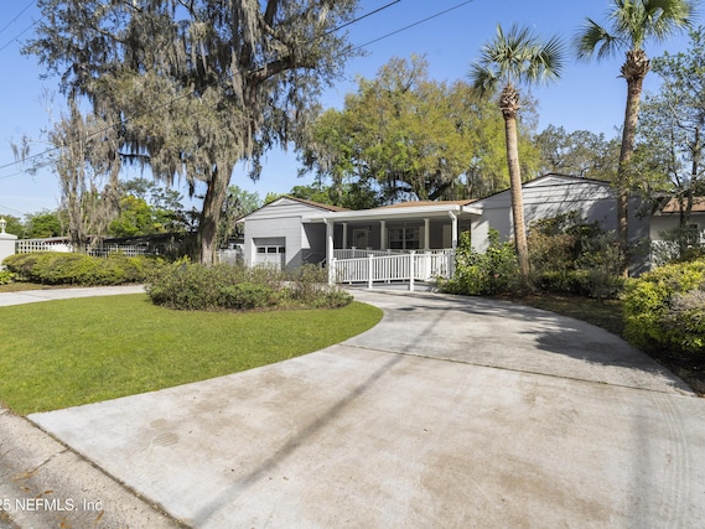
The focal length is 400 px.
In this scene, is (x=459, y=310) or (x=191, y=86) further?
(x=191, y=86)

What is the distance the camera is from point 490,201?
15053mm

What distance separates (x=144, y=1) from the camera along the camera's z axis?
51.3ft

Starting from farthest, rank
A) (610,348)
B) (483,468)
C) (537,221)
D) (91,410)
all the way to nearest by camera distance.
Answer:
(537,221), (610,348), (91,410), (483,468)

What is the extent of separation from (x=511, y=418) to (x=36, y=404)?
13.3ft

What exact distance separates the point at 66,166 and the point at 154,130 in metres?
4.07

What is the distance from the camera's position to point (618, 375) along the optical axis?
4.35 m

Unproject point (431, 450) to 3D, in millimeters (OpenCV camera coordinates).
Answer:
(549, 1282, 2779)

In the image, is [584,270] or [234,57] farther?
[234,57]

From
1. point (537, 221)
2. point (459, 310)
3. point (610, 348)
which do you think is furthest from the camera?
point (537, 221)

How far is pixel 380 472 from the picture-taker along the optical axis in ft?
8.27

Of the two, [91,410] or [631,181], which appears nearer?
[91,410]

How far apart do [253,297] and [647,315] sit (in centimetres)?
687

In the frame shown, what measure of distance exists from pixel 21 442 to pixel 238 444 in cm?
161

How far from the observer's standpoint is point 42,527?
2.16 metres

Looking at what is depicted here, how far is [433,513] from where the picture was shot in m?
2.14

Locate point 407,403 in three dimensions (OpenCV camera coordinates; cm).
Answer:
(49, 124, 360)

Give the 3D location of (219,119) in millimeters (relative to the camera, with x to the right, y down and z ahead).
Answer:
(-5071, -5561, 15649)

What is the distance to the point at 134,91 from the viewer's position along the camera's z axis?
1502cm

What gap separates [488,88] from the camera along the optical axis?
40.7ft

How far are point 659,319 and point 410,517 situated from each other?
12.9 feet

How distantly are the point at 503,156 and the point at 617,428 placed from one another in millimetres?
23870

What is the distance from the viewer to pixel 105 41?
16554mm
